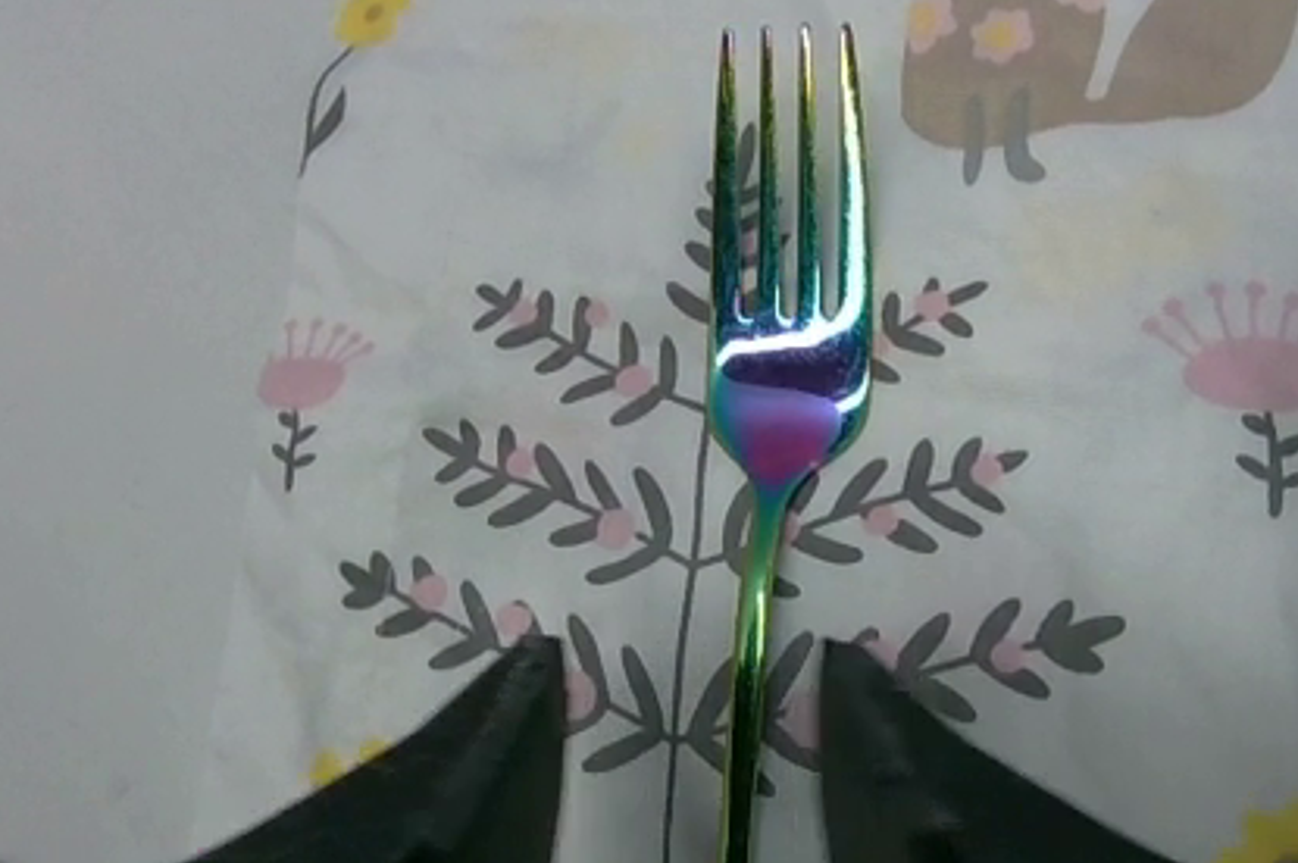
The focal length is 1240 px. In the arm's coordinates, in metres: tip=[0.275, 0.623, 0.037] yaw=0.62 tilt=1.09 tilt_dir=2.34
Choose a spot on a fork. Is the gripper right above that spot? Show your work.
Fork: at (792, 358)
Going straight down, the gripper lands at: (729, 675)
Error right in the picture ≈ 0.010 m
Error up in the picture ≈ 0.043 m
Picture right, in the arm's axes = (cos(yaw), sin(yaw)) = (cos(0.62), sin(0.62)) = (0.814, 0.581)
Picture up, in the arm's axes = (-sin(yaw), cos(yaw)) = (-0.581, 0.814)
Move = error right × picture right + error up × picture up = 0.010 × (0.814, 0.581) + 0.043 × (-0.581, 0.814) = (-0.017, 0.041) m
Goal = tip + move = (0.275, 0.623) + (-0.017, 0.041) = (0.258, 0.664) m
Length of the move = √((-0.017)² + 0.041²) = 0.044 m
Lined up (within 0.02 m)? 0.044 ≥ 0.02, so no
